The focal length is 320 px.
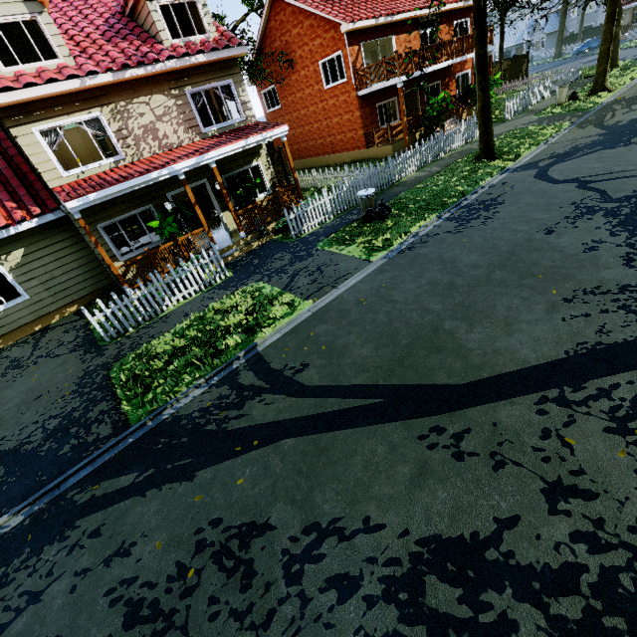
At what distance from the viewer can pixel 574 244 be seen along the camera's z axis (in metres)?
6.81

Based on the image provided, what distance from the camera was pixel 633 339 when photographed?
449 centimetres

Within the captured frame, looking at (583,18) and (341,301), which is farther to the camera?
(583,18)

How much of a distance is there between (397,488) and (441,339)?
2723 mm

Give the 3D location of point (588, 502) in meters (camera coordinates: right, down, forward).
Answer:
(2.66, 1.81, 3.13)

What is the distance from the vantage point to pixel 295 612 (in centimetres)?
306

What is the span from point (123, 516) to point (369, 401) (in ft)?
12.6

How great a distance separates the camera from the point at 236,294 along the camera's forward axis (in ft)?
29.2

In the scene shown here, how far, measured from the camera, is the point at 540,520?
10.2 feet

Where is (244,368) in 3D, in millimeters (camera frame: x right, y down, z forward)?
(-1517, 1028, 6516)

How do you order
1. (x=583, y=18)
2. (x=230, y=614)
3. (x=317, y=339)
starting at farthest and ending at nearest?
(x=583, y=18) → (x=317, y=339) → (x=230, y=614)

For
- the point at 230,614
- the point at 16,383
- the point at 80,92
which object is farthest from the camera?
the point at 80,92

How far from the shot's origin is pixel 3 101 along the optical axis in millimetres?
8617

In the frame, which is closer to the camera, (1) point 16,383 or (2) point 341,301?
(2) point 341,301

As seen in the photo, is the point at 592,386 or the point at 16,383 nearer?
the point at 592,386

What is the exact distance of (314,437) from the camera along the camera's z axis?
464cm

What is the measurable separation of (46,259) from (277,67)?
64.3 feet

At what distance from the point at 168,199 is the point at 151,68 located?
4.05 metres

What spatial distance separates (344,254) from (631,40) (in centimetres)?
5645

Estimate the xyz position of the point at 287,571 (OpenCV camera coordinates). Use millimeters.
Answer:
(-330, 2669, 3355)

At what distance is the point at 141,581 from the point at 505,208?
1127 cm

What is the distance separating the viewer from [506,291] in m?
6.16

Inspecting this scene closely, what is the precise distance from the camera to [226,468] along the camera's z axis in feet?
15.2
